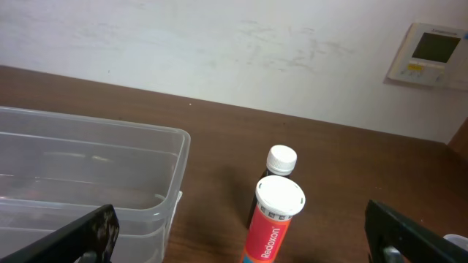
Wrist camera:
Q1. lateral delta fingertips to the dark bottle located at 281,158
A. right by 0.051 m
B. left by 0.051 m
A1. A

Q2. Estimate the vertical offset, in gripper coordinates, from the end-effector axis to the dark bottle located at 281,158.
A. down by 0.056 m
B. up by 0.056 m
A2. A

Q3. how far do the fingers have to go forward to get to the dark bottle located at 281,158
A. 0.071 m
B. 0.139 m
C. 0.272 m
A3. B

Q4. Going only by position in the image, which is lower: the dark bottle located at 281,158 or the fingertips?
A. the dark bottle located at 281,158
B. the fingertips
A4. B

